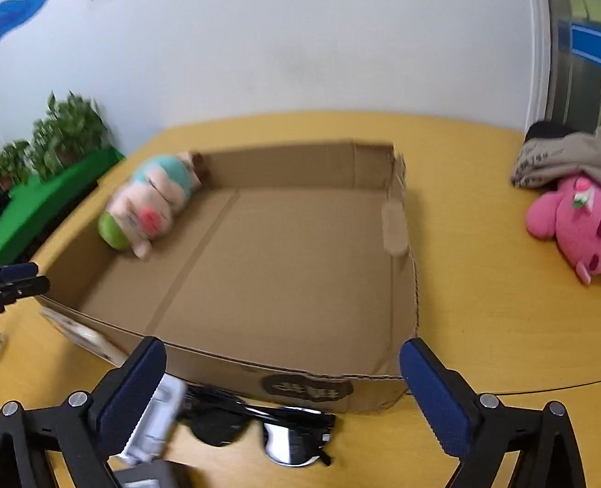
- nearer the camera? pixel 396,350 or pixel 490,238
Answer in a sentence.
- It's pixel 396,350.
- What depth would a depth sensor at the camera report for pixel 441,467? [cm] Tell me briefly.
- Roughly 15.7 centimetres.
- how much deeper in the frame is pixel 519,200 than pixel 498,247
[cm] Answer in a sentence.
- The gap is 7.0 centimetres.
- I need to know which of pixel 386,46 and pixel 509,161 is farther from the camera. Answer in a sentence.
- Pixel 386,46 sits farther back.
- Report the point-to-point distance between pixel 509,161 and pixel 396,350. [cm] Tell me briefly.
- Approximately 55.0 centimetres.
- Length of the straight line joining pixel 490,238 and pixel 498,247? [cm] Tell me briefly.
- Looks like 2.0 centimetres.
